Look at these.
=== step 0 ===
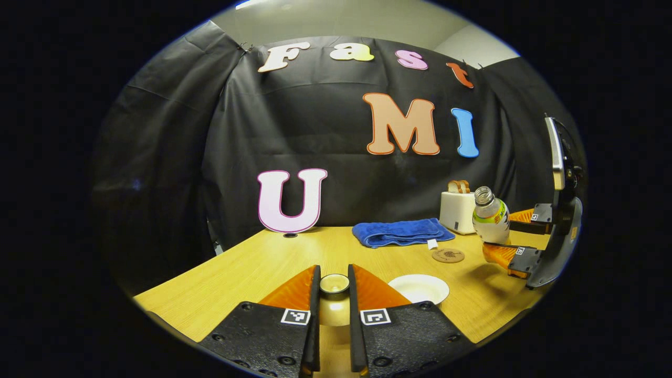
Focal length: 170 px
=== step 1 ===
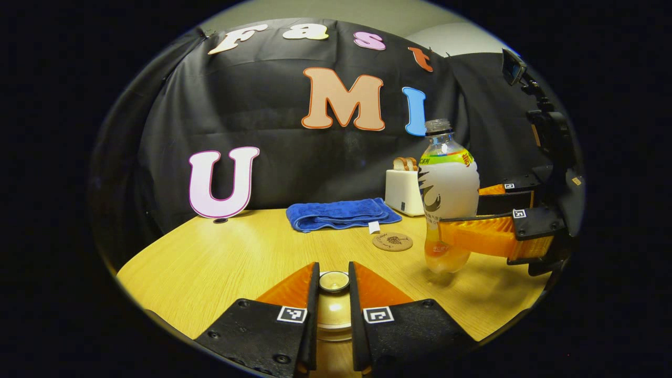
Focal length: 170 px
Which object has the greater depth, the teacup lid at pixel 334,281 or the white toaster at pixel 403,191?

The white toaster.

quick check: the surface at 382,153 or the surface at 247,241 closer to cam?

The surface at 247,241.

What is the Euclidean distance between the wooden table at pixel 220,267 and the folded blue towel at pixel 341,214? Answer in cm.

36.4 centimeters.

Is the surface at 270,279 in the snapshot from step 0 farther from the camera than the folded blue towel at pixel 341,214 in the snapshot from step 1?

Nope.

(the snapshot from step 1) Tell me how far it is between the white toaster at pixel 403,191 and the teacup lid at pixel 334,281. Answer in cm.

47.4 centimeters.

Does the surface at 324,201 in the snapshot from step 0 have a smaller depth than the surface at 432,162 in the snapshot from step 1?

Nope.

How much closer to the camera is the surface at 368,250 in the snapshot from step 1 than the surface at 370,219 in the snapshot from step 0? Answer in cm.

40.0 centimeters.

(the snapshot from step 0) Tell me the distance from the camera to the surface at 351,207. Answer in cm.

70.8 centimeters.

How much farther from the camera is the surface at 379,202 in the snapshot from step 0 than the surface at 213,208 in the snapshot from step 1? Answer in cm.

20.6 centimeters.

